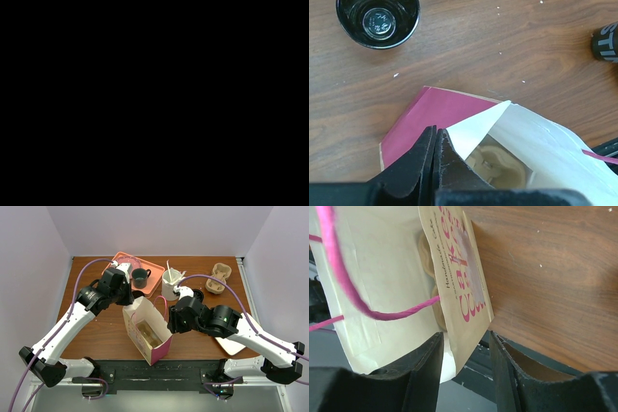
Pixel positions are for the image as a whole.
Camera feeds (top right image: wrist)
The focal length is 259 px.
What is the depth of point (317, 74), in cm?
35.8
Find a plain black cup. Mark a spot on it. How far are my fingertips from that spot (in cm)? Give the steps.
Where the fingertips would meet: at (436, 132), depth ~ 14.8 cm
Plain black cup: at (376, 6), depth ~ 36.2 cm
Forward = object depth - fingertip depth = 36.2 - 14.8 = 21.4 cm
Right of the fingertips ~ -9.6 cm
Down from the fingertips ~ -14.1 cm
Straight-line distance = sqrt(forward**2 + right**2 + down**2) = sqrt(21.4**2 + (-9.6)**2 + (-14.1)**2) = 27.4 cm
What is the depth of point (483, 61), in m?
0.42
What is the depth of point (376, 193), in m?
0.04
